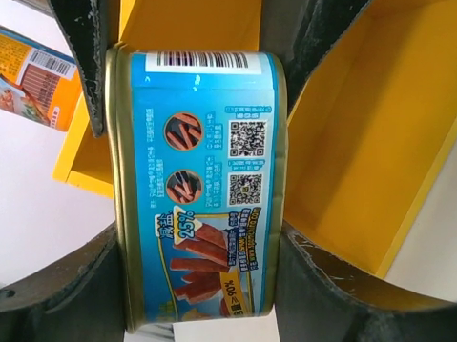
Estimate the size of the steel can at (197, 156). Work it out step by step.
True size ~ 8.5 cm
Edge pixels: (194, 52), (203, 318)
Size in the image = sqrt((203 - 194)**2 + (318 - 52)**2) = 266 px
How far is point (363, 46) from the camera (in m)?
0.56
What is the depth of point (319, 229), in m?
0.51
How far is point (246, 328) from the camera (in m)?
0.61
